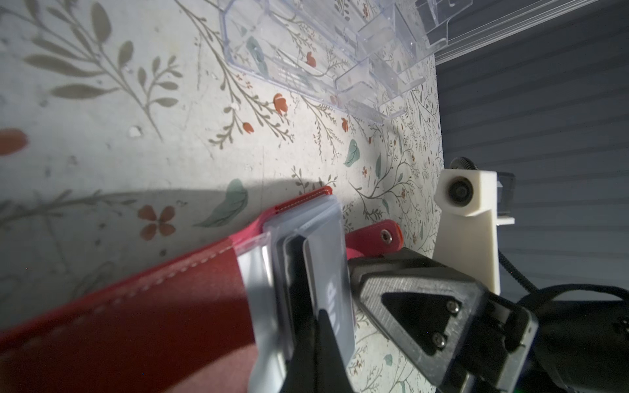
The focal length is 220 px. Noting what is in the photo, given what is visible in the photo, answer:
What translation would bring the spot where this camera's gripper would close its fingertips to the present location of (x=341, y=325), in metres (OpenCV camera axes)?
(0.014, 0.011, 0.017)

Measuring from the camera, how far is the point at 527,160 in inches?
22.57

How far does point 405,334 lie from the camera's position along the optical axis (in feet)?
0.45

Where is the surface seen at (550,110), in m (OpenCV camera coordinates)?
(0.585, -0.199, 0.546)

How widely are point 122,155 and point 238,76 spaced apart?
0.06 m

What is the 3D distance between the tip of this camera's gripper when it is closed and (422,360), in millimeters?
82

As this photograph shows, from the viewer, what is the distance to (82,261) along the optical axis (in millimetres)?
64

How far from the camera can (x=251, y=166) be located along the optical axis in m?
0.11

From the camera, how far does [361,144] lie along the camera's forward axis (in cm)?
21.7

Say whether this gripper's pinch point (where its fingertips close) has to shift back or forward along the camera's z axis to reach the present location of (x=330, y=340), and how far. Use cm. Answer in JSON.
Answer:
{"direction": "back", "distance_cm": 2.0}

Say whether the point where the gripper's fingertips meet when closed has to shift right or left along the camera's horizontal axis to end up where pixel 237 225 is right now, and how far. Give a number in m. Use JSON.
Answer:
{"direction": "left", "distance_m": 0.036}

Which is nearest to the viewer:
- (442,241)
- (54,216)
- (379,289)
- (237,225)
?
(54,216)

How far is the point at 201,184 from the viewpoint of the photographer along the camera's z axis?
92 millimetres

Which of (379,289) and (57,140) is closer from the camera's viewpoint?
(57,140)

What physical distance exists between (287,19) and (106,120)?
121mm

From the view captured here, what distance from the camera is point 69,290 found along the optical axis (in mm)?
62

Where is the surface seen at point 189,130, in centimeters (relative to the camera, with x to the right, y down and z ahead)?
(-5.1, -2.5, 9.0)

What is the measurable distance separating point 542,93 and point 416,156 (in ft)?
1.52

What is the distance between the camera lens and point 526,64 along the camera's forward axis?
57.1 centimetres

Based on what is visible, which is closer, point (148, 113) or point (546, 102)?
point (148, 113)

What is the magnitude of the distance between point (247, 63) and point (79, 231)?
9.6cm

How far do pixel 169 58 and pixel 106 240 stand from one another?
0.07 metres

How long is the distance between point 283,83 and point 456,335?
17.3 cm

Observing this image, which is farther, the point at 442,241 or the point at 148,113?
the point at 442,241

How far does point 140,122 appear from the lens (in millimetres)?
77

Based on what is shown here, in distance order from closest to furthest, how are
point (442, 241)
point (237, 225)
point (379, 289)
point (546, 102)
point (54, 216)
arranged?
point (54, 216), point (237, 225), point (379, 289), point (442, 241), point (546, 102)

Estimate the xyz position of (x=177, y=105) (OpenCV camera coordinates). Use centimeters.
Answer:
(-5.4, -3.4, 8.7)
